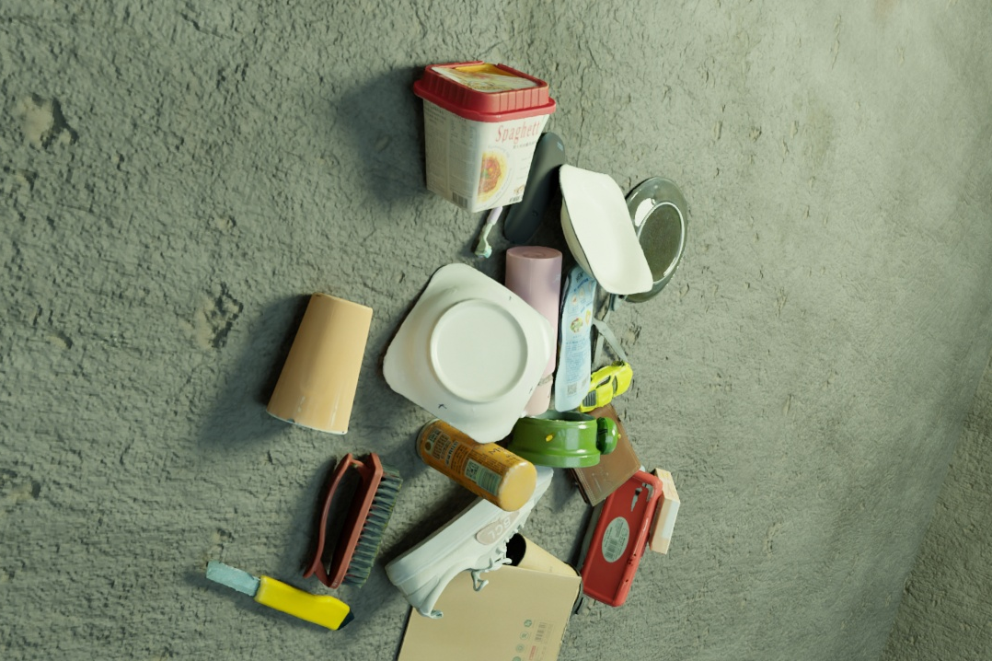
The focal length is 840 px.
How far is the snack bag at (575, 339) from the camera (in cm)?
105.5
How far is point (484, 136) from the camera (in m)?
0.79
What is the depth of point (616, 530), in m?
1.22
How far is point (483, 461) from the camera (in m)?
0.91
